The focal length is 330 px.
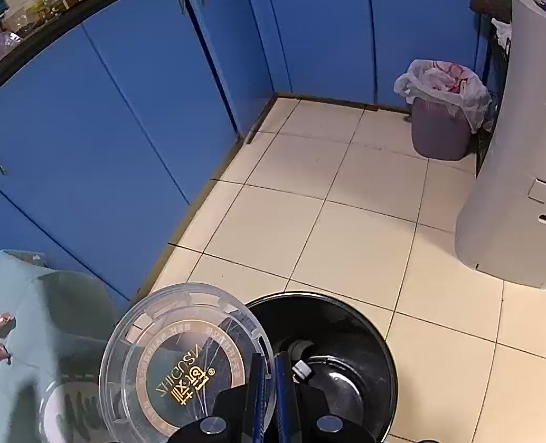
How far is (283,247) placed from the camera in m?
0.96

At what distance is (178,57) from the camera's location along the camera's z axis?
86.0 cm

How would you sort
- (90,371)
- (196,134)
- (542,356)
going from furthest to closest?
1. (196,134)
2. (542,356)
3. (90,371)

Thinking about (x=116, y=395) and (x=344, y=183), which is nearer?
(x=116, y=395)

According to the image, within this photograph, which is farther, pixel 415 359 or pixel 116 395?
pixel 415 359

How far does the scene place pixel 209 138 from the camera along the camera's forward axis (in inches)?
43.38

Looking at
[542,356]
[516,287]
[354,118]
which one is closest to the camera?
[542,356]

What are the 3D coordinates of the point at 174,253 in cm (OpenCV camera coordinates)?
(-32.4, 9.9, 103.2)

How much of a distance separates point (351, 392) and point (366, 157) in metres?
0.86

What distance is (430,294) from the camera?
2.558 ft

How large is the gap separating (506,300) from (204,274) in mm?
895

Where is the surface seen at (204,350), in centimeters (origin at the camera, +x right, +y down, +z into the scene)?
(-3.0, 5.6, 13.2)

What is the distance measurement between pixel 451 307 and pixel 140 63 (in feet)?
3.42

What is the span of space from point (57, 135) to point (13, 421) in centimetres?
59.8

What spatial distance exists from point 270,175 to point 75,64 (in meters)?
0.76

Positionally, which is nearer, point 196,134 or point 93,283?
point 93,283

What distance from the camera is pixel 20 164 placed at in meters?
0.51

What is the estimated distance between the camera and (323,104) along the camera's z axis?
139.2 cm

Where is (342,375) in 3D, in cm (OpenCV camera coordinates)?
(12.1, 25.8, 49.9)

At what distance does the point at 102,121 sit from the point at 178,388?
0.75 metres

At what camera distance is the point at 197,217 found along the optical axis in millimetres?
1108

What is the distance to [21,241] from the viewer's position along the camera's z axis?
54.1 cm

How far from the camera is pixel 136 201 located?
33.71 inches
